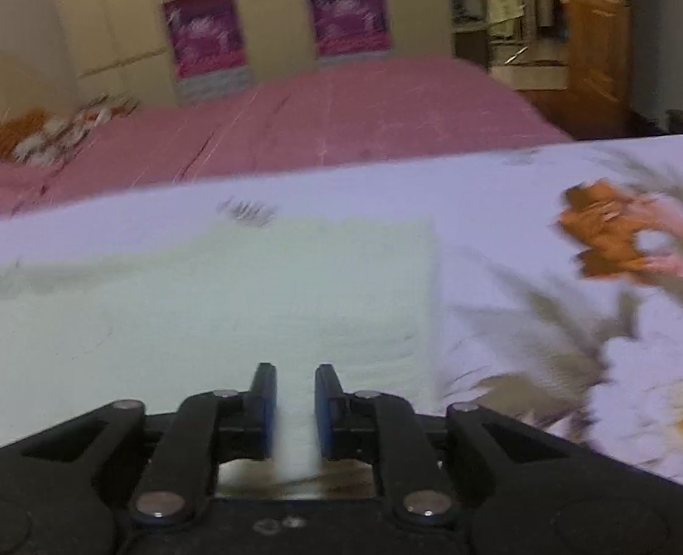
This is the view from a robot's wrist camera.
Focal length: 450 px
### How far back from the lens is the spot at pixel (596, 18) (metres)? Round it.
about 2.2m

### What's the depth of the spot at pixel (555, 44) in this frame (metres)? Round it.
about 4.2m

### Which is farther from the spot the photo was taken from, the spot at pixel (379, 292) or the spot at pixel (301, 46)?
the spot at pixel (301, 46)

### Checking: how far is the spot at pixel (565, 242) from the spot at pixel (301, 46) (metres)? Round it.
about 2.2m

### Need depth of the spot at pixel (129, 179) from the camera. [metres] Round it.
about 1.2m

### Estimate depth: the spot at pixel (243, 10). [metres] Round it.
about 1.9m

